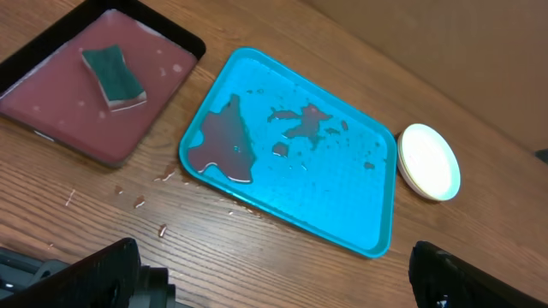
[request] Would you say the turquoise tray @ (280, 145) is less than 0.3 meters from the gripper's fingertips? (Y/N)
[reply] N
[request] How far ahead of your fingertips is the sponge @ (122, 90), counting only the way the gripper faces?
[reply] 0.329 meters more.
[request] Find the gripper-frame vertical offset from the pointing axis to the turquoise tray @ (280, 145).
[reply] It's 0.137 meters down.
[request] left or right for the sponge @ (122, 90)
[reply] Going by the photo, left.
